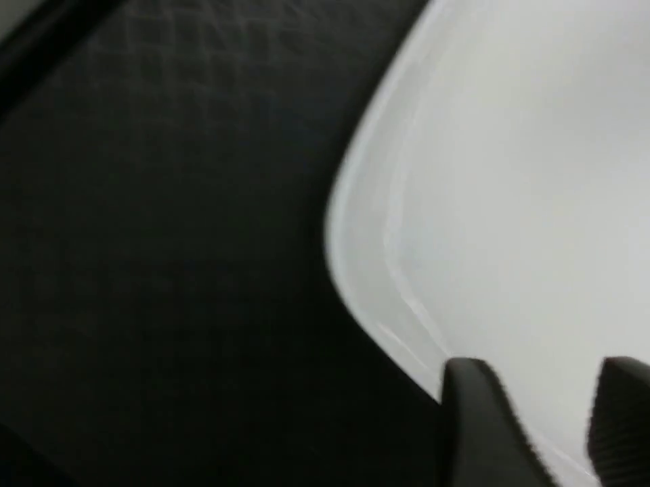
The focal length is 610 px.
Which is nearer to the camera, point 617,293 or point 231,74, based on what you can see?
point 231,74

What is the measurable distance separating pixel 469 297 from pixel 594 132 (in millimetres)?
71

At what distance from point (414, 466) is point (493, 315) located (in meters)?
0.06

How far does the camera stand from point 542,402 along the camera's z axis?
216 millimetres

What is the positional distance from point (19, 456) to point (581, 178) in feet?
0.65

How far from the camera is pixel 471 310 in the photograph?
207mm

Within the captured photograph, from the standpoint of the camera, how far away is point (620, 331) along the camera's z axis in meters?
0.23

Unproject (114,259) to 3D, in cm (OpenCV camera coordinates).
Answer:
(-6.1, 0.5, 17.6)

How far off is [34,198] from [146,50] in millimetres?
52

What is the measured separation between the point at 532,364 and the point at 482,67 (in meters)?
0.10

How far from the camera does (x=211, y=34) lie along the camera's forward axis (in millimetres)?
179

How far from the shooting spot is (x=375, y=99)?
7.52 inches

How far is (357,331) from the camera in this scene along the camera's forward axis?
0.649 feet

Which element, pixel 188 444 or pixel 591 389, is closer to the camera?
pixel 188 444

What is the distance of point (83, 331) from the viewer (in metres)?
0.18

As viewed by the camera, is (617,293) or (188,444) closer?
(188,444)

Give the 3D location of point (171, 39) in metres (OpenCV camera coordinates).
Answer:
(-0.044, -0.059, 0.176)

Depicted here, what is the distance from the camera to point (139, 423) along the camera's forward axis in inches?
7.21

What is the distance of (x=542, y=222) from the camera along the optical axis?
210mm

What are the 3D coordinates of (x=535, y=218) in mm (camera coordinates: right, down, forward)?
(71, -9, 209)

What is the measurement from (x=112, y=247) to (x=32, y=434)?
0.06m
